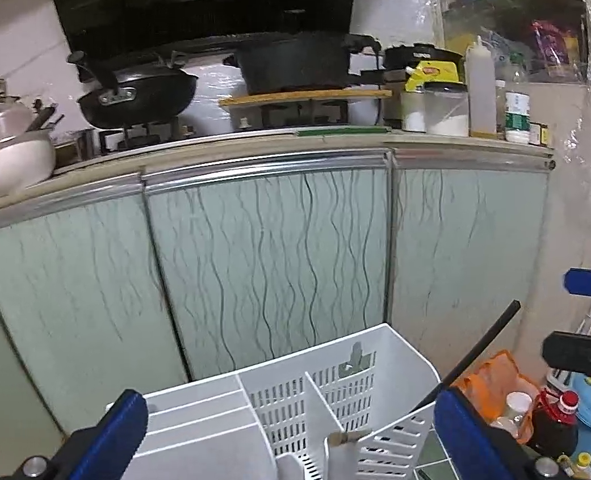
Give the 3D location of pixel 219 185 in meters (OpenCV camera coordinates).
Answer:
(-0.132, -0.098, 0.599)

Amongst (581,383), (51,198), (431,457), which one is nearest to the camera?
(431,457)

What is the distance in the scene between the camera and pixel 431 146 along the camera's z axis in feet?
2.021

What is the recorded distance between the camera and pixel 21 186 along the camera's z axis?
0.539 meters

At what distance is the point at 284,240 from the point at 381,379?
383 millimetres

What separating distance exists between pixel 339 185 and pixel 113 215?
1.360 ft

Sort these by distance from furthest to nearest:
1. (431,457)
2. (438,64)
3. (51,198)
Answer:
(438,64) → (51,198) → (431,457)

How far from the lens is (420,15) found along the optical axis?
103.7 cm

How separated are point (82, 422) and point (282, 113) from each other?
1003 millimetres

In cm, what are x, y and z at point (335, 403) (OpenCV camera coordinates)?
(3.8, 15.0, 29.6)

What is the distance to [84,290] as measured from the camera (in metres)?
0.614

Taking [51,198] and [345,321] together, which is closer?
[51,198]

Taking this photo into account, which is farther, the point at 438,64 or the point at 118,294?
the point at 438,64

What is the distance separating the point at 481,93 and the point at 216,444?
834 millimetres

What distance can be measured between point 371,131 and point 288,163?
0.193 m

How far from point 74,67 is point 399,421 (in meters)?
1.340

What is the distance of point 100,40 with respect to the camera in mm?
843

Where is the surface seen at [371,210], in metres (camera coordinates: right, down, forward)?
(0.142, -0.057, 0.649)

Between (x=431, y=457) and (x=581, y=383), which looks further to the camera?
(x=581, y=383)

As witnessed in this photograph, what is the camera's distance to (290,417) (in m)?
0.280

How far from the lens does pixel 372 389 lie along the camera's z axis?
31.0 centimetres

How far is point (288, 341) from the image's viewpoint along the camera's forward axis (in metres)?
0.721

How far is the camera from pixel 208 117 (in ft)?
3.574
